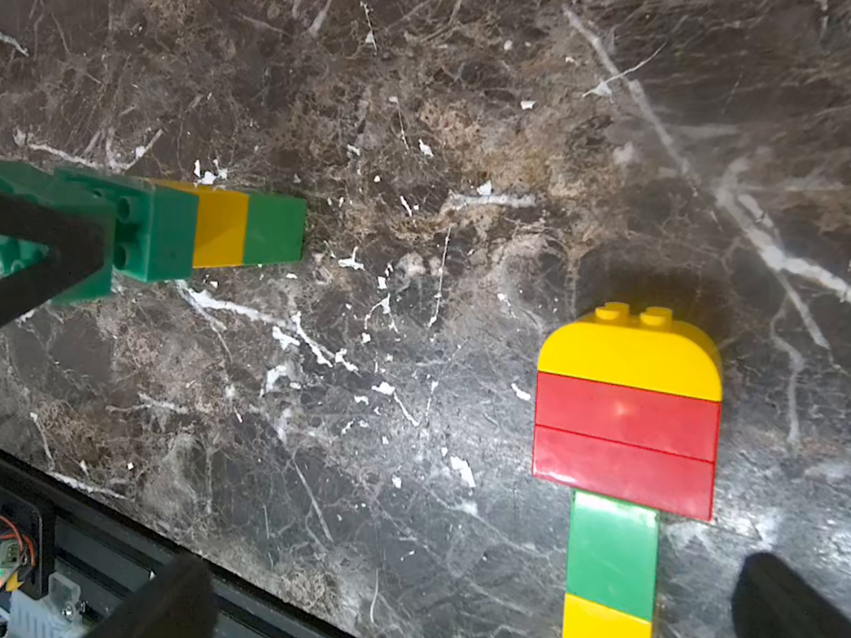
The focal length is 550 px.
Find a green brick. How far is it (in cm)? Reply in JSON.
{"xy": [614, 531], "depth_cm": 19.7}
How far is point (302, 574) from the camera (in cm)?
30.6
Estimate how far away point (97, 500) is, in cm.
38.7
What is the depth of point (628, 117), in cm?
21.8
